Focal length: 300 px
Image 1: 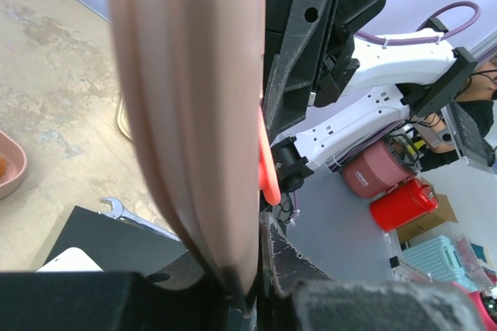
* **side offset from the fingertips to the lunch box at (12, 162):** Left 29.9 centimeters
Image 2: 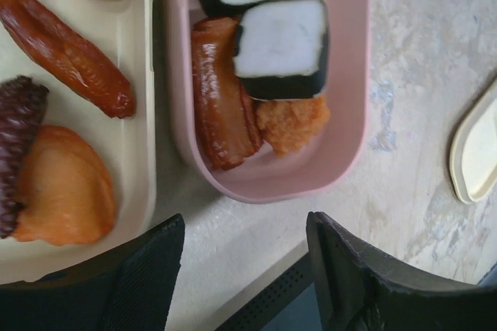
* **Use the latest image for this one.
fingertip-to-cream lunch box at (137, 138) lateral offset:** Left 5.2 centimeters
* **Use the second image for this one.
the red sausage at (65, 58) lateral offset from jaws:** Left 6.9 centimeters
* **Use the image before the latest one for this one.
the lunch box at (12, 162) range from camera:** 35.4 centimeters
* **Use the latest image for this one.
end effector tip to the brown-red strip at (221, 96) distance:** 6.0 centimeters
